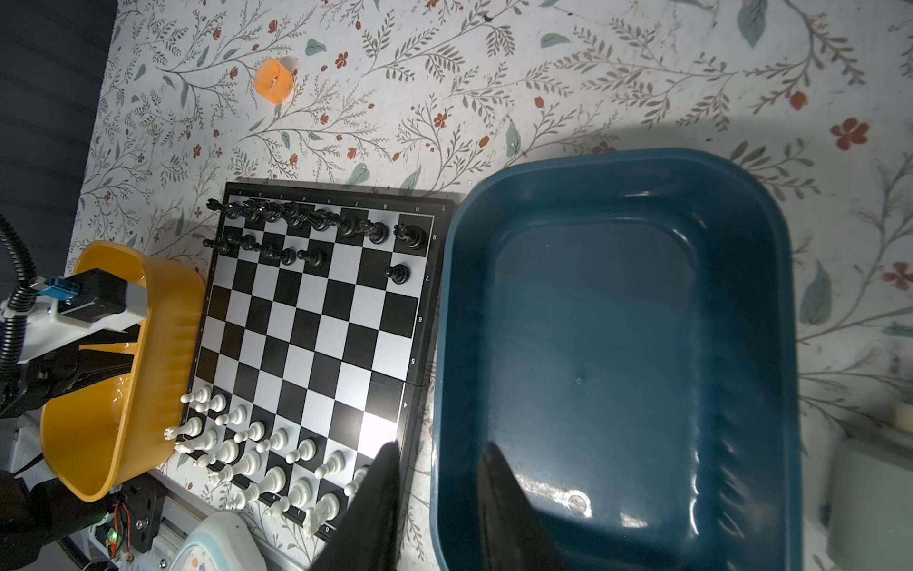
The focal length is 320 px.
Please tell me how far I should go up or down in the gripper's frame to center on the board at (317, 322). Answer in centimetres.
8.0 cm down
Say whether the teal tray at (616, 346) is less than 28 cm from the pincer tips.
Yes
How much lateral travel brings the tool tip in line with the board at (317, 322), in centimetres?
11.1 cm to the left
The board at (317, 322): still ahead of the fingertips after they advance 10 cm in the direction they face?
Yes
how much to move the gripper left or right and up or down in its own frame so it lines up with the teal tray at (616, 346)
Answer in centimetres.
12.1 cm to the right, then 4.8 cm down
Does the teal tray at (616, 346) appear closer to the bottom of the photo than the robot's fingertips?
No
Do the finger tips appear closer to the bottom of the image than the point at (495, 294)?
Yes
